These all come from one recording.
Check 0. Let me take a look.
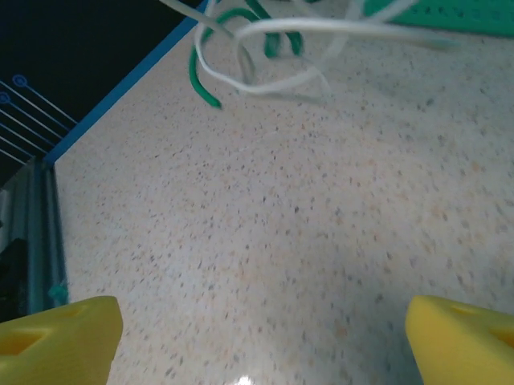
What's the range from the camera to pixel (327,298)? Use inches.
6.3
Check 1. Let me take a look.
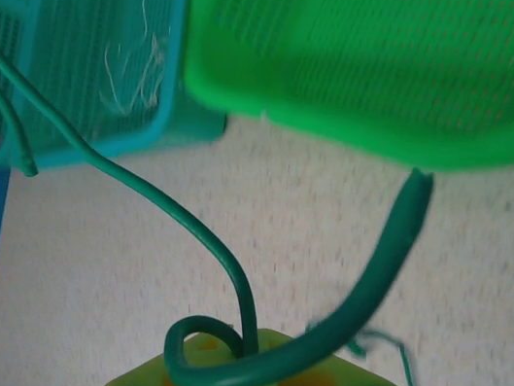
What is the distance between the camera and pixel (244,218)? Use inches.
13.7
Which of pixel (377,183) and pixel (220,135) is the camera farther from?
pixel (220,135)
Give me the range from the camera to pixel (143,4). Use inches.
19.6
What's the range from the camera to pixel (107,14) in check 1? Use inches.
19.7
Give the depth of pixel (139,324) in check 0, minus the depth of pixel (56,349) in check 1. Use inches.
-10.1
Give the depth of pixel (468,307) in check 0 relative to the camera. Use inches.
3.2
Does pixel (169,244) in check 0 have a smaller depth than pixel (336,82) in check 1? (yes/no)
yes
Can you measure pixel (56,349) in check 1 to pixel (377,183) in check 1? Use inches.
17.5
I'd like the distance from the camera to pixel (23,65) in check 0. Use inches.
18.1
